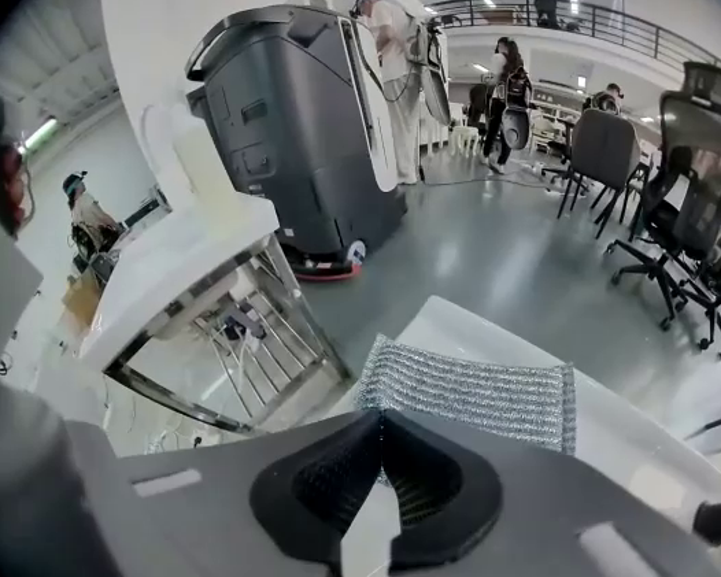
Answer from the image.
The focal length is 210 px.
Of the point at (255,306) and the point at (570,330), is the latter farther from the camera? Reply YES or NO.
NO
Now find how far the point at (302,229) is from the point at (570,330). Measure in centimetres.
117.0 cm
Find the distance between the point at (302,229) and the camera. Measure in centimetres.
82.4 cm
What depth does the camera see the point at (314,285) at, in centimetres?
98.9 cm
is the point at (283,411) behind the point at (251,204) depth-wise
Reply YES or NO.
YES
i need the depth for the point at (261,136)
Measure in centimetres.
60.1 cm
